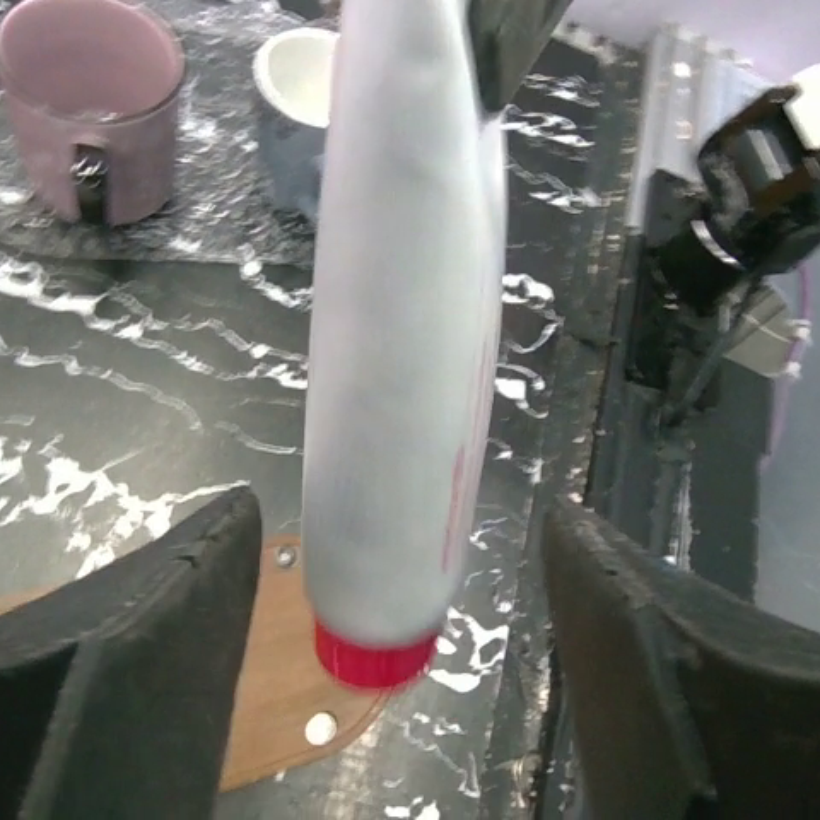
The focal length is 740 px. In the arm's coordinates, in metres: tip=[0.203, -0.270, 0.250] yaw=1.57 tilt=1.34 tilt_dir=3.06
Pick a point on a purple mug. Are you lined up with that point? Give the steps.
Purple mug: pixel (89, 67)
Spot straight below the gripper: (398, 504)
Gap right in the image ≈ -0.120 m
Gap up in the image ≈ 0.282 m
Image right, in the arm's axes = (cos(yaw), sin(yaw)) = (cos(1.57), sin(1.57)) = (0.001, 1.000)
Image up, in the arm's axes = (-sin(yaw), cos(yaw)) = (-1.000, 0.001)
Move = gap right · image right + gap up · image up = -0.120 · (0.001, 1.000) + 0.282 · (-1.000, 0.001) = (-0.282, -0.120) m
Target = tip + move = (0.203, -0.270) + (-0.282, -0.120) = (-0.079, -0.390) m
Distance to move = √((-0.282)² + (-0.120)²) = 0.306 m
Lined up (within 0.02 m)? 0.306 ≥ 0.02, so no
